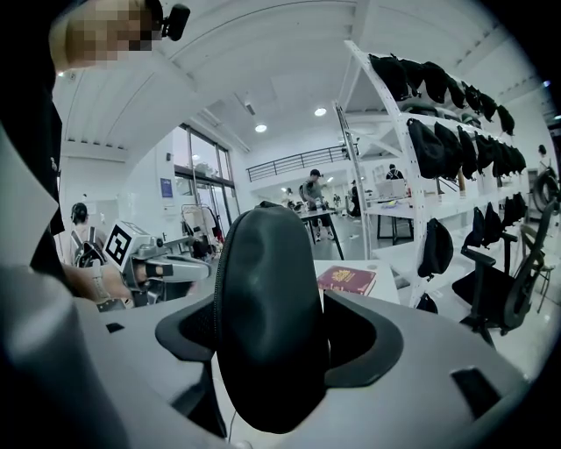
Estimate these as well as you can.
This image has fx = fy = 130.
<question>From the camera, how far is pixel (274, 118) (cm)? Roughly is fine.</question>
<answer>469 cm</answer>
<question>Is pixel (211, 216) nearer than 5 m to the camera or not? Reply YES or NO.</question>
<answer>YES</answer>
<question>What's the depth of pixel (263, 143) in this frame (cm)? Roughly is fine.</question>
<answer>539 cm</answer>
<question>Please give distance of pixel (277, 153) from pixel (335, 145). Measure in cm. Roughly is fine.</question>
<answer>270 cm</answer>
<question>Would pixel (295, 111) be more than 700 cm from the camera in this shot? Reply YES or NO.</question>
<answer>NO</answer>
